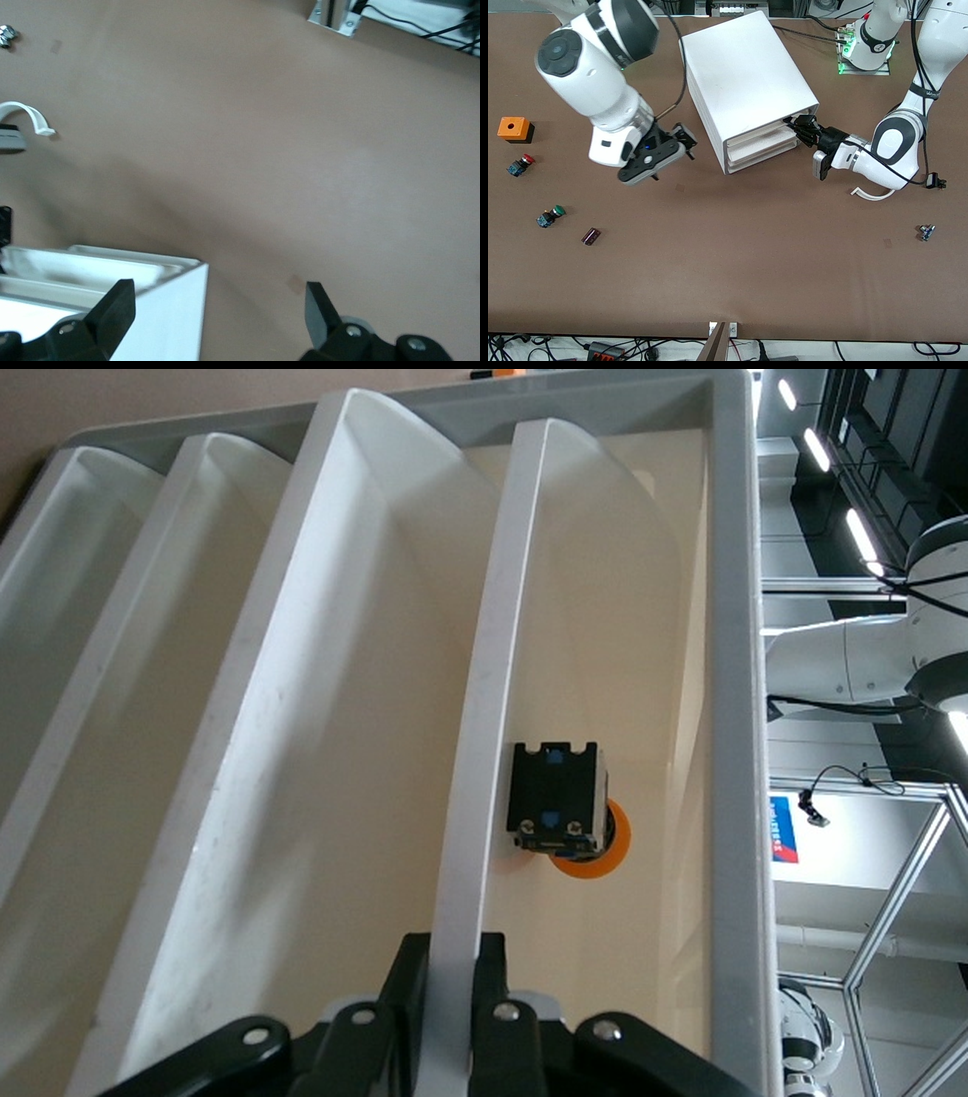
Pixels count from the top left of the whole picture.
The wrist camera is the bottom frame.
Query: distance the orange-capped button at pixel <561, 811> and pixel <532, 536>
(A) 1.9 cm
(B) 4.1 cm
(C) 19.1 cm
(D) 8.9 cm
Result: (D)
Query: In this picture, how far from the camera is pixel <532, 536>?
(A) 10.2 cm
(B) 19.4 cm
Result: (B)
Query: Which of pixel <389, 647> and the orange-capped button at pixel <561, 811> is at the greater distance from the camera?
(A) the orange-capped button at pixel <561, 811>
(B) pixel <389, 647>
Result: (B)
Query: How much more depth does pixel <471, 533> have than pixel <338, 431>?
(A) 5.6 cm
(B) 3.5 cm
Result: (A)
Query: Which one is deeper in the image, pixel <208, 441> or pixel <610, 579>?
(A) pixel <610, 579>
(B) pixel <208, 441>
Result: (A)
Query: From this vantage point, how far off is pixel <401, 606>?
(A) 258.9 cm
(B) 55.4 cm
(C) 119.8 cm
(D) 25.6 cm
Result: (D)
Query: Using depth, how far is pixel <208, 441> from pixel <471, 533>?
(A) 10.8 cm
(B) 21.3 cm
(C) 42.1 cm
(D) 83.1 cm
Result: (A)
Query: Tell me the distance between pixel <389, 647> and pixel <401, 606>.
(A) 13.8 cm
(B) 2.2 cm
(C) 4.1 cm
(D) 7.5 cm
Result: (B)
